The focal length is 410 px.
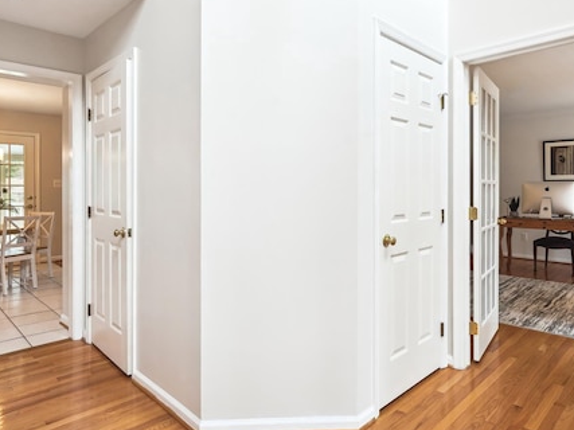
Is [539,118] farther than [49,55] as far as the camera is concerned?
Yes

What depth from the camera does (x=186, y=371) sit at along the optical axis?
217 cm

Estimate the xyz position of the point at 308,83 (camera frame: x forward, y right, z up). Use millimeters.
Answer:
(1919, 109, 633)

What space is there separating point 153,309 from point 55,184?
591 centimetres

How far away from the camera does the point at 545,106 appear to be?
548 cm

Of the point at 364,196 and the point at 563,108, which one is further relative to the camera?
the point at 563,108

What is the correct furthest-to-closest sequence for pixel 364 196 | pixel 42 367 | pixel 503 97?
1. pixel 503 97
2. pixel 42 367
3. pixel 364 196

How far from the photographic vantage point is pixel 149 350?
2.51 metres

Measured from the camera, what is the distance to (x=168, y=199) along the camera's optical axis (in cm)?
227

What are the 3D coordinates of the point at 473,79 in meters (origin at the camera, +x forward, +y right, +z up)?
(2.53, 1.25, 0.90)

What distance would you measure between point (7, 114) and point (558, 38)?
24.9 ft

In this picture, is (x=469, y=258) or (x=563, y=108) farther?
(x=563, y=108)

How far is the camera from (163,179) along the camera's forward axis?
7.60 ft

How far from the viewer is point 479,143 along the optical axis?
256 cm

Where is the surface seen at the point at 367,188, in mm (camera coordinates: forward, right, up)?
(1980, 407, 133)

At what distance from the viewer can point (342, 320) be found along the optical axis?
1.98 meters

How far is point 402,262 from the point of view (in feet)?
7.36

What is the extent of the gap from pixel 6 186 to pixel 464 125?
23.3 feet

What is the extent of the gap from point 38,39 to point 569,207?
5.84 m

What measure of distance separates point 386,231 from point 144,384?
5.48ft

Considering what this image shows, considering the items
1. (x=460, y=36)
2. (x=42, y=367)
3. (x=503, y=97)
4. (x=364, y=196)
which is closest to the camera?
(x=364, y=196)

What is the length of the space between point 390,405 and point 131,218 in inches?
73.4

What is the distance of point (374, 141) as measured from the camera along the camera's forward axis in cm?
201
